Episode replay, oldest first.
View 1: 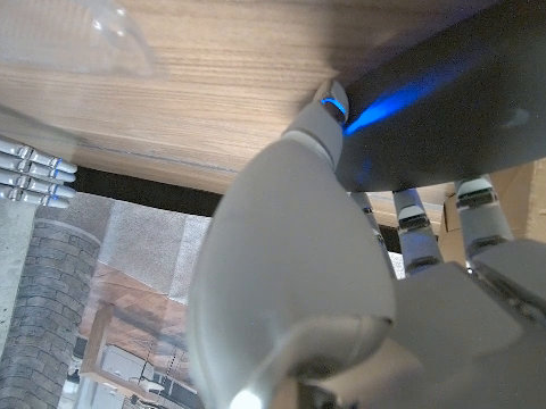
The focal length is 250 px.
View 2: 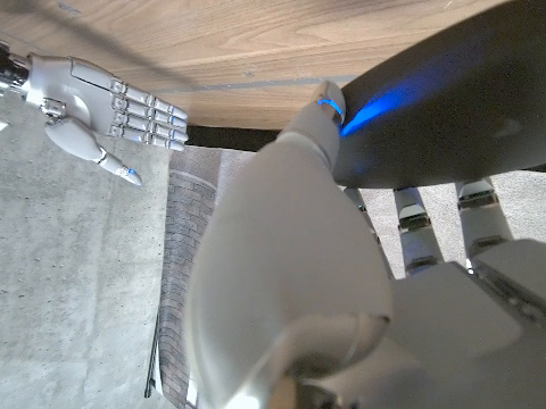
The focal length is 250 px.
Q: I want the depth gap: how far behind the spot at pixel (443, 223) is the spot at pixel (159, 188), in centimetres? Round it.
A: 61
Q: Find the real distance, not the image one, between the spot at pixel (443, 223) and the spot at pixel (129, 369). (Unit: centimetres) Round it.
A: 121
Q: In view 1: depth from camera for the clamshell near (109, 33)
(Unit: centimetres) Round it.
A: 18
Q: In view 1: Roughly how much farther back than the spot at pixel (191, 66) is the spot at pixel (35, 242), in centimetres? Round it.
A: 63
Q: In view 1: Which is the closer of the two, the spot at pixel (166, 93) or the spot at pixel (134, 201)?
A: spot at pixel (166, 93)
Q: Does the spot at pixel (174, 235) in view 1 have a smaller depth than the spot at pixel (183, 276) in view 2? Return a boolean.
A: True
